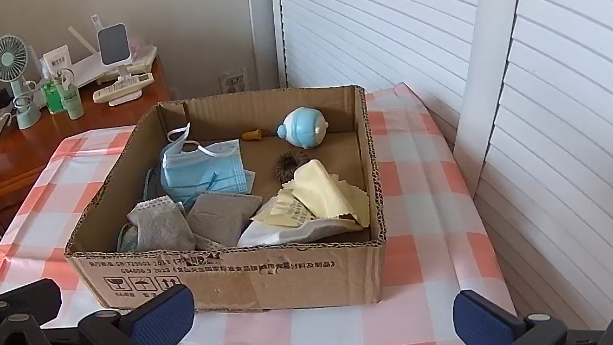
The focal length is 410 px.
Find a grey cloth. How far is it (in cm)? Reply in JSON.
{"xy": [219, 215], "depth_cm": 34.9}
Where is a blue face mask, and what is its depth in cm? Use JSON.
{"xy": [213, 166], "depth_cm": 39.9}
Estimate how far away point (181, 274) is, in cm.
28.6
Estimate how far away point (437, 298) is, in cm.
32.2
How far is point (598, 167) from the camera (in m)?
0.30
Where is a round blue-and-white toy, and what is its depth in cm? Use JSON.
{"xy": [304, 127], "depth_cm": 44.1}
